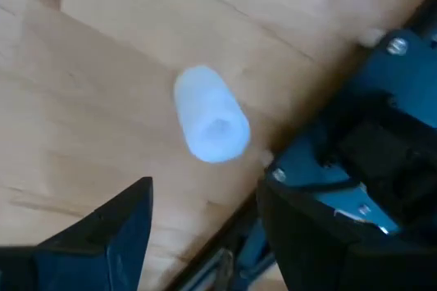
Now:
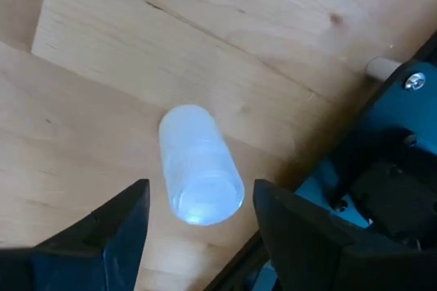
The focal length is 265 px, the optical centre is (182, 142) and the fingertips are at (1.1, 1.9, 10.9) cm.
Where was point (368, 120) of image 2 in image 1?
[355, 83]
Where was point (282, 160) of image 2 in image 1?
[278, 121]
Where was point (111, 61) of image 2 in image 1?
[131, 21]
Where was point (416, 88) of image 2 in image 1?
[400, 54]
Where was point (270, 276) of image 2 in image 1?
[261, 231]
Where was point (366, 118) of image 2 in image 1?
[353, 82]
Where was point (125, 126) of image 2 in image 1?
[142, 85]
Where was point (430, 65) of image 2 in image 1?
[411, 32]
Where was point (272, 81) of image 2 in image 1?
[272, 46]
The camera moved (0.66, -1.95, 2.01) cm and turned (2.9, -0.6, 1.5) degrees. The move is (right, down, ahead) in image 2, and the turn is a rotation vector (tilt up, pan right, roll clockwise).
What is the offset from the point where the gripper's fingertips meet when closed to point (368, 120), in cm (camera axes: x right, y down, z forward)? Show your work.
Match in image 1: (355, 83)
Lens distortion: small
With the camera's turn undone = (355, 83) rotated by (-2.9, 0.6, -1.5) degrees = (356, 92)
Shift in y = 92 - 120 = -28 px
Pixels from centre = 92 - 142 = -50 px
Depth = (focal length * move down - pixels from centre * move ahead) / shift = (265 * (-1.95) - (-50) * 2.01) / (-28) = (-516.75 - (-100.5)) / (-28) = -416.25 / (-28) = 14.9 cm
Right of the camera ≈ 10.6 cm
Down from the camera ≈ -1.3 cm
From the fingertips = (right, down, depth) - fingertips = (10.6, -1.3, 14.9) - (1.1, 1.9, 10.9) = (9.5, -3.2, 4.0) cm
Between the fingers? no
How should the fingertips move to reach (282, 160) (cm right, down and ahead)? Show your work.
Match in image 1: (278, 121)
Lens distortion: small
With the camera's turn undone = (278, 121) rotated by (-2.9, 0.6, -1.5) degrees = (280, 132)
Shift in y = 132 - 160 = -28 px
Pixels from centre = 132 - 142 = -10 px
Depth = (focal length * move down - pixels from centre * move ahead) / shift = (265 * (-1.95) - (-10) * 2.01) / (-28) = (-516.75 - (-20.1)) / (-28) = -496.65 / (-28) = 17.7 cm
Right of the camera = (x - centre x) * depth / focal length = (282 - 182) * 17.7 / 265 = 6.7 cm
Down from the camera = (y - centre y) * depth / focal length = (160 - 142) * 17.7 / 265 = 1.2 cm
From the fingertips = (right, down, depth) - fingertips = (6.7, 1.2, 17.7) - (1.1, 1.9, 10.9) = (5.6, -0.7, 6.8) cm
Between the fingers? no
